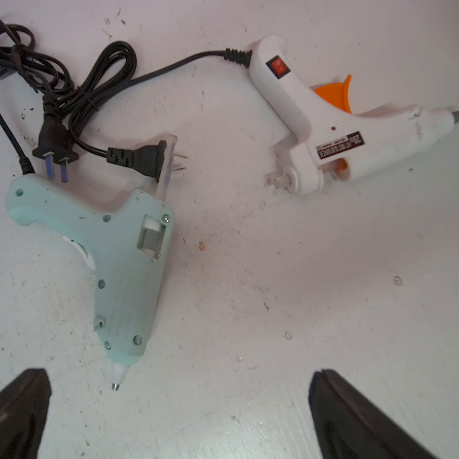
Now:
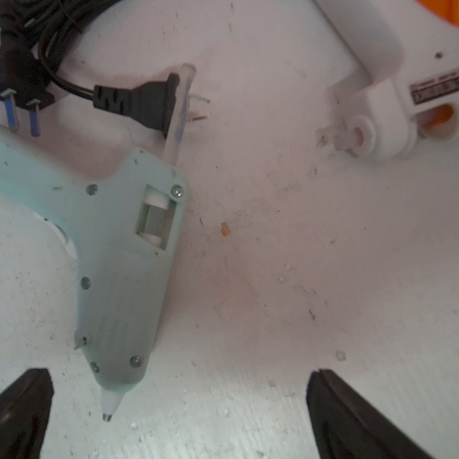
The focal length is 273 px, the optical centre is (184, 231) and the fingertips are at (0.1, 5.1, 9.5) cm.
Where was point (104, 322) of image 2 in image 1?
[115, 312]
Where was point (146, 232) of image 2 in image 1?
[144, 247]
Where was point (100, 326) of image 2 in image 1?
[111, 314]
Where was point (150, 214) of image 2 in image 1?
[147, 235]
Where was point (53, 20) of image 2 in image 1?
[78, 104]
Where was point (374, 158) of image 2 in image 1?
[300, 194]
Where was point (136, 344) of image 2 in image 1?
[137, 327]
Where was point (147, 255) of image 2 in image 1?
[146, 262]
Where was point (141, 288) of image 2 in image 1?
[141, 286]
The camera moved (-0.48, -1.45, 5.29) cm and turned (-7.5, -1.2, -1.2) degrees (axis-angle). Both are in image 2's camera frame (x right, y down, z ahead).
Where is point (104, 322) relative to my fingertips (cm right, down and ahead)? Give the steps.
Match in image 1: (115, 312)
Lens distortion: small
Without the rotation = (115, 312) rotated by (7.5, 1.2, 1.2) degrees = (122, 273)
Disparity in y = 273 − 322 = -49 px
Pixels from centre = 273 − 231 = 42 px
Depth = (focal length × move down − pixels from centre × move ahead) / disparity = (273 × (-1.45) − 42 × 5.29) / (-49) = (-395.85 − 222.18) / (-49) = -618.03 / (-49) = 12.6 cm
Right of the camera ≈ -3.7 cm
Down from the camera ≈ 3.9 cm
Offset = (right, down, depth) − fingertips = (-3.7, 3.9, 12.6) − (0.1, 5.1, 9.5) = (-3.8, -1.2, 3.1) cm
Between the fingers? no
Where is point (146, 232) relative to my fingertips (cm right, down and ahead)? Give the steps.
Match in image 1: (144, 247)
Lens distortion: small
Without the rotation = (144, 247) rotated by (7.5, 1.2, 1.2) degrees = (150, 210)
Disparity in y = 210 − 232 = -22 px
Pixels from centre = 210 − 231 = -21 px
Depth = (focal length × move down − pixels from centre × move ahead) / disparity = (273 × (-1.45) − (-21) × 5.29) / (-22) = (-395.85 − (-111.09)) / (-22) = -284.76 / (-22) = 12.9 cm
Right of the camera = (x − centre x) × depth / focal length = (146 − 184) × 12.9 / 273 = -1.8 cm
Down from the camera = (y − centre y) × depth / focal length = (232 − 231) × 12.9 / 273 = 0.0 cm
Offset = (right, down, depth) − fingertips = (-1.8, 0.0, 12.9) − (0.1, 5.1, 9.5) = (-1.9, -5.1, 3.4) cm
Between the fingers? no
